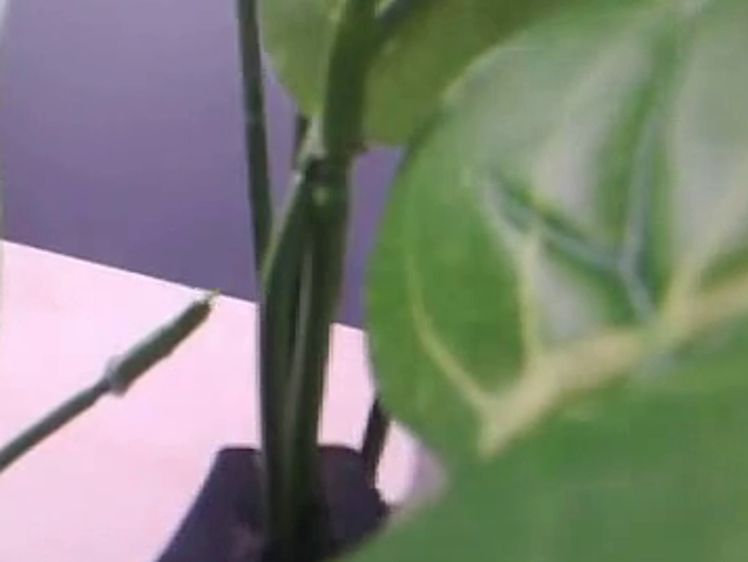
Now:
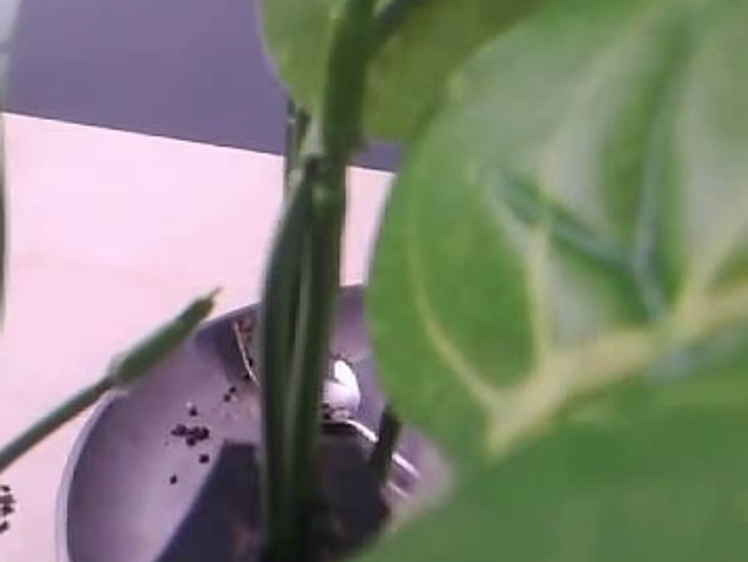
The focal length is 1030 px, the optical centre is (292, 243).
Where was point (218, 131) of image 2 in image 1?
[243, 268]
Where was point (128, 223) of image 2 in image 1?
[165, 396]
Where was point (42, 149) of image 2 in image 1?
[72, 296]
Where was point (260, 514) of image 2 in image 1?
on the gripper
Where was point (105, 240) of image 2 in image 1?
[140, 415]
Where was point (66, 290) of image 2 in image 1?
[96, 478]
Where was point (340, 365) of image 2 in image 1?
out of view
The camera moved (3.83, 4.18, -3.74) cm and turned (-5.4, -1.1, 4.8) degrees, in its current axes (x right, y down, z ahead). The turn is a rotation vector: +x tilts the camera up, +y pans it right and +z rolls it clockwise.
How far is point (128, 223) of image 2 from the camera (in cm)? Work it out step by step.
Match in image 1: (165, 396)
Lens distortion: small
Corrected for the turn = (165, 396) rotated by (5.4, 1.1, -4.8) degrees = (195, 307)
Shift in y = 307 - 223 = 84 px
Pixels from centre = 307 - 243 = 64 px
Depth = (focal length * move down - pixels from centre * move ahead) / shift = (1030 * 4.18 - 64 * (-3.74)) / 84 = (4305.4 - (-239.36)) / 84 = 4544.76 / 84 = 54.1 cm
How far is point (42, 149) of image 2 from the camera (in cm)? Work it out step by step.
Match in image 1: (72, 296)
Lens distortion: small
Corrected for the turn = (72, 296) rotated by (5.4, 1.1, -4.8) degrees = (94, 216)
Shift in y = 216 - 149 = 67 px
Pixels from centre = 216 - 243 = -27 px
Depth = (focal length * move down - pixels from centre * move ahead) / shift = (1030 * 4.18 - (-27) * (-3.74)) / 67 = (4305.4 - 100.98) / 67 = 4204.42 / 67 = 62.8 cm
